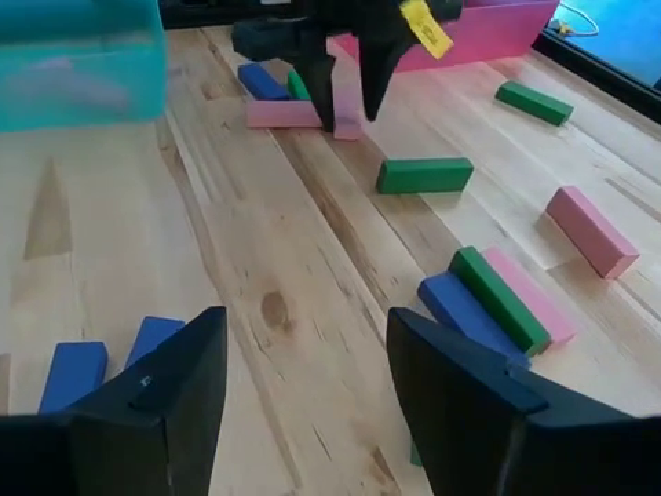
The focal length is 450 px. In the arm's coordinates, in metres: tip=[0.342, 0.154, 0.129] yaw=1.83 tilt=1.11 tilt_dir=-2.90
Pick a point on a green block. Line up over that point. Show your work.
Green block: at (470, 267)
Where the gripper would land: (291, 488)
Gap right in the picture ≈ 0.116 m
Gap up in the picture ≈ 0.124 m
Picture right, in the arm's axes = (cos(yaw), sin(yaw)) = (cos(1.83), sin(1.83)) = (-0.256, 0.967)
Picture up, in the arm's axes = (-sin(yaw), cos(yaw)) = (-0.967, -0.256)
Move = gap right * picture right + gap up * picture up = 0.116 * (-0.256, 0.967) + 0.124 * (-0.967, -0.256) = (-0.150, 0.080) m
New position = tip + move = (0.342, 0.154) + (-0.150, 0.080) = (0.192, 0.234) m
Distance to move = sqrt((-0.150)^2 + 0.080^2) = 0.170 m
Lined up before the move (within 0.02 m)? 0.170 >= 0.02, so no
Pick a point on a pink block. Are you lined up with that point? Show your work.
Pink block: at (612, 254)
Where the gripper would land: (291, 488)
Gap right in the picture ≈ 0.226 m
Gap up in the picture ≈ 0.147 m
Picture right, in the arm's axes = (cos(yaw), sin(yaw)) = (cos(1.83), sin(1.83)) = (-0.256, 0.967)
Picture up, in the arm's axes = (-sin(yaw), cos(yaw)) = (-0.967, -0.256)
Move = gap right * picture right + gap up * picture up = 0.226 * (-0.256, 0.967) + 0.147 * (-0.967, -0.256) = (-0.200, 0.181) m
New position = tip + move = (0.342, 0.154) + (-0.200, 0.181) = (0.142, 0.335) m
Distance to move = sqrt((-0.200)^2 + 0.181^2) = 0.270 m
Lined up (within 0.02 m)? 0.270 >= 0.02, so no
